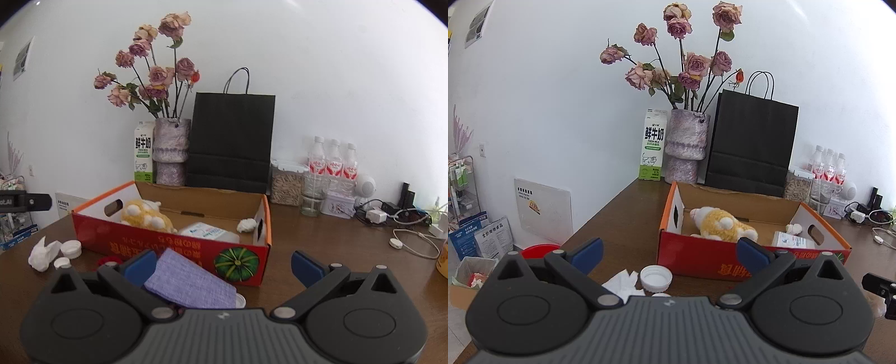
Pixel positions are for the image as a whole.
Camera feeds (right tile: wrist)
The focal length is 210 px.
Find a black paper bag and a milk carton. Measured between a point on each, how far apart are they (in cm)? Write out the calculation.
Black paper bag: at (752, 145), depth ≈ 60.8 cm
Milk carton: at (652, 145), depth ≈ 67.3 cm
Difference in the image plane ≈ 31.2 cm
Depth difference = 67.3 − 60.8 = 6.5 cm
Distance = √(difference in the image plane² + depth difference²) = √(31.2² + 6.5²) = 31.9 cm
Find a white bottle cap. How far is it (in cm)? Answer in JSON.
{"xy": [656, 279], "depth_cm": 25.5}
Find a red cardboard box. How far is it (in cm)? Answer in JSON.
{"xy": [700, 259], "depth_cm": 27.0}
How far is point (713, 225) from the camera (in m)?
0.33
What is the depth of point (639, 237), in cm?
37.3
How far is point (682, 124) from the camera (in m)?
0.61
